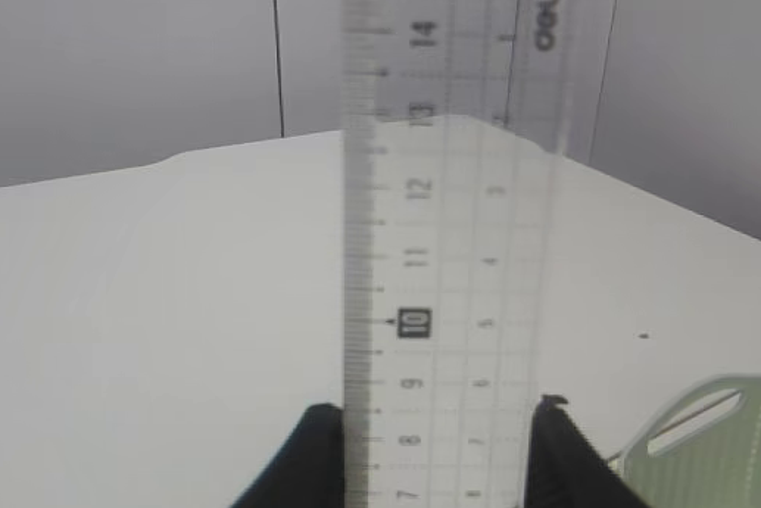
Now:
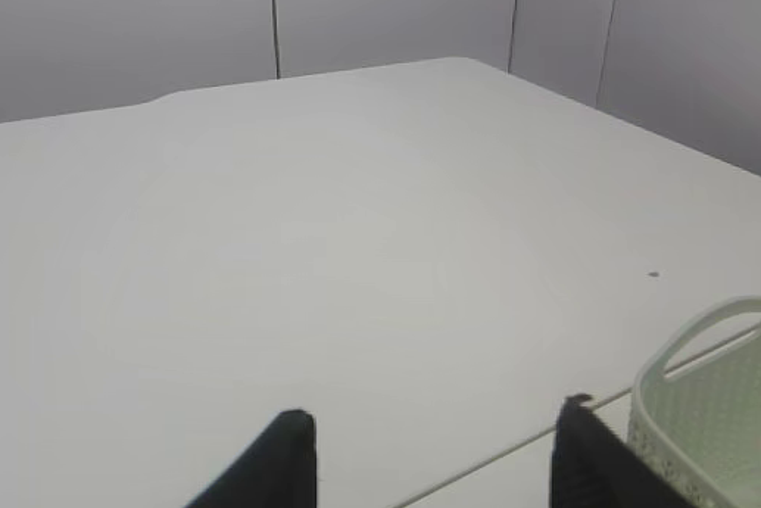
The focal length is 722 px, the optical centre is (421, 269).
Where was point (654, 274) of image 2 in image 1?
[643, 336]
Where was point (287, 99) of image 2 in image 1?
[292, 157]
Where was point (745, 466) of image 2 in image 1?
out of view
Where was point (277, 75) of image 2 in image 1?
[282, 133]
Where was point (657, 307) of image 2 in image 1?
[647, 368]
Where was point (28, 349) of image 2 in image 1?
[46, 415]
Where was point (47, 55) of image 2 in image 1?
[63, 118]
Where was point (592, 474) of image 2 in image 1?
on the gripper
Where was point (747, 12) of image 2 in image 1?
[732, 77]
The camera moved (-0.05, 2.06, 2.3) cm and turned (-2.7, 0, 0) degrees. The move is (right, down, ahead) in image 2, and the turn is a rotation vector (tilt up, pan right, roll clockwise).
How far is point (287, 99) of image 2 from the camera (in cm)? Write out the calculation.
In image 1: (292, 157)
Lens distortion: small
With the camera's turn undone = (292, 157) rotated by (2.7, 0, 0) degrees = (291, 122)
Disparity in y = 122 - 99 = 23 px
Pixels from centre = 122 - 269 = -147 px
Depth = (focal length · move down - pixels from centre · move ahead) / disparity = (722 · 2.06 - (-147) · 2.3) / 23 = (1487.32 - (-338.1)) / 23 = 1825.42 / 23 = 79.4 cm
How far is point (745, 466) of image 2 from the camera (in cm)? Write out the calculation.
In image 1: out of view, so can't triangulate
Estimated depth ≈ 35.0 cm
